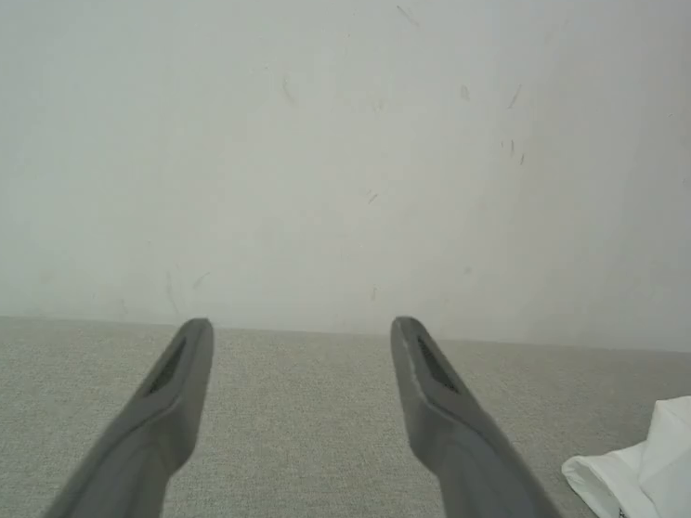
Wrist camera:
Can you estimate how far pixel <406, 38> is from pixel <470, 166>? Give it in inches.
6.5
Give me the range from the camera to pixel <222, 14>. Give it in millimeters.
436
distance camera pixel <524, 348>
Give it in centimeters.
45.8
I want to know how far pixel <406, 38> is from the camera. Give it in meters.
0.483
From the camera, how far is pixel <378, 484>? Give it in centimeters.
26.4
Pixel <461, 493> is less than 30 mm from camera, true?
No.
